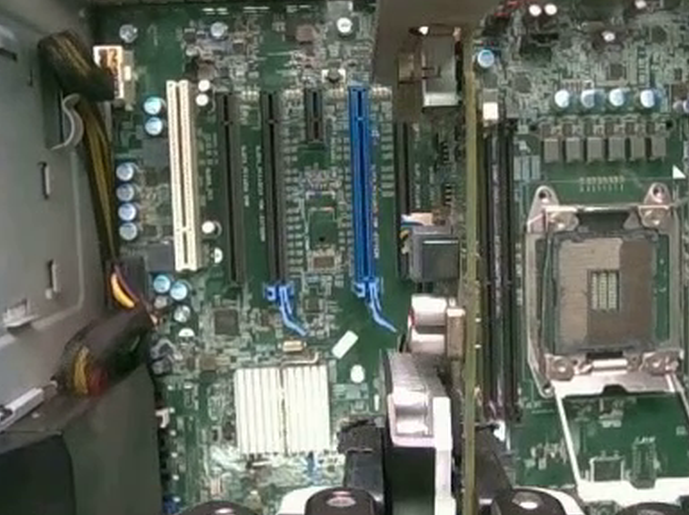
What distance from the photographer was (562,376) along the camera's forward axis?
1.101ft

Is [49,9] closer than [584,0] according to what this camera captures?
Yes

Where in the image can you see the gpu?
(425, 13)

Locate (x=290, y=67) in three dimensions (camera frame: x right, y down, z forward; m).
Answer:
(-0.025, -0.089, 0.329)

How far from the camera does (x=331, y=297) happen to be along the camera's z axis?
338mm

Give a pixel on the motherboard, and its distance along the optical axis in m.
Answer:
(228, 326), 0.338 m

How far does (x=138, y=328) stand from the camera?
0.938 feet

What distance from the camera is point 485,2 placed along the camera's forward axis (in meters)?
0.12

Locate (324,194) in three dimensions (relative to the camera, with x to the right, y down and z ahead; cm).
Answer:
(-0.9, -3.0, 33.4)

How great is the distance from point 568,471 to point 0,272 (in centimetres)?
26.7

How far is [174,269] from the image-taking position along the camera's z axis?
1.094 feet

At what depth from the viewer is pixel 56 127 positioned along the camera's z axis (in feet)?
0.95

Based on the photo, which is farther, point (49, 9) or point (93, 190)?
point (93, 190)

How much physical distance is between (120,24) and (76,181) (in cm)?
7.9

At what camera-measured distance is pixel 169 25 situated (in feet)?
1.08

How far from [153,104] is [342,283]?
12.0 centimetres

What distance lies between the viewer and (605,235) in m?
0.33
